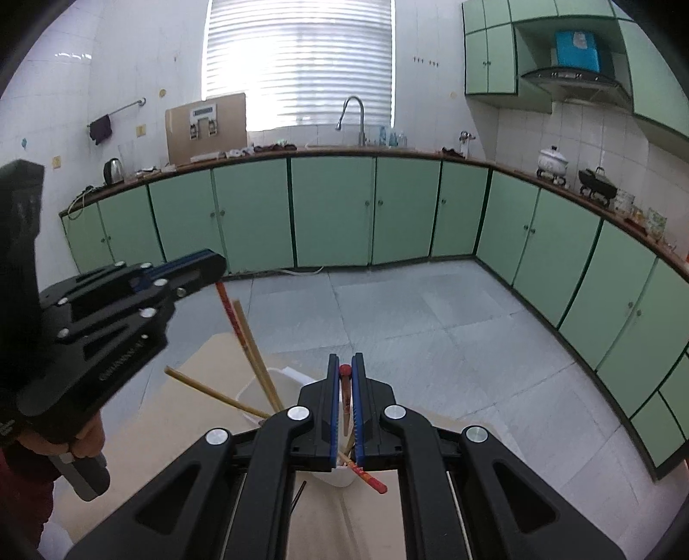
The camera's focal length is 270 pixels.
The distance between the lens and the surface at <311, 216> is 1.50 m.
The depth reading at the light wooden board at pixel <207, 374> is 0.42 m.
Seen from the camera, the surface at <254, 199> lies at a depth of 1.37 m.
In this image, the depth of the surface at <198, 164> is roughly 1.19 m.
